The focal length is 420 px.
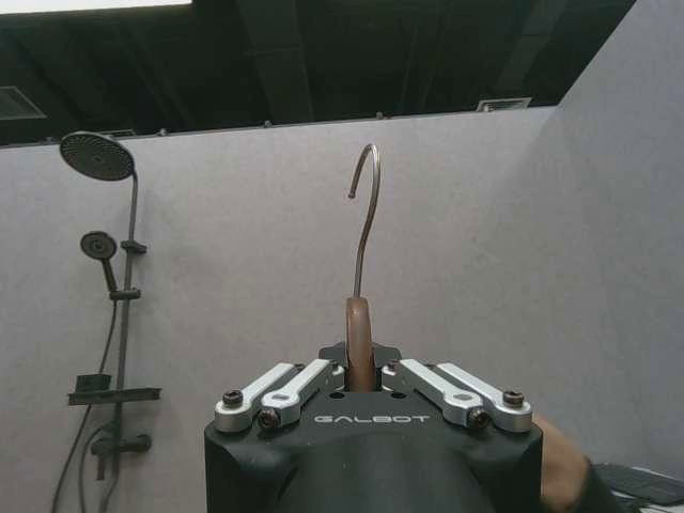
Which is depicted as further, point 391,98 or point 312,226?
point 391,98

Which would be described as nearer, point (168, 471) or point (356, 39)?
point (168, 471)

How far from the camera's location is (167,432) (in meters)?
1.468

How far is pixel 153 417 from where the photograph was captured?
4.866 ft

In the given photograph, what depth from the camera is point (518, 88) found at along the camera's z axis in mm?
4030

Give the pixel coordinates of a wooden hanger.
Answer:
[360,335]

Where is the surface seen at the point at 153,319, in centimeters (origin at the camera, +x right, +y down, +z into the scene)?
(-70.0, 22.7, 158.8)

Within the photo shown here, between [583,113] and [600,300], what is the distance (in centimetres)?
74.0

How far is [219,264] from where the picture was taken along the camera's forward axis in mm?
1648

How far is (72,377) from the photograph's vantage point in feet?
5.011

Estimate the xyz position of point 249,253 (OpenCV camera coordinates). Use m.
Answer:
(-0.346, -0.023, 1.658)

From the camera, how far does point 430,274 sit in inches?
63.91

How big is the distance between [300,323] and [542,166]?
119.9 cm

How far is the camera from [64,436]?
1468mm

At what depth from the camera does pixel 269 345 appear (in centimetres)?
155.3

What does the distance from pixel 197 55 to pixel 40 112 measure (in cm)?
160.4

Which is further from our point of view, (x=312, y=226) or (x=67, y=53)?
(x=67, y=53)

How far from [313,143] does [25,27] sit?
290.3 centimetres
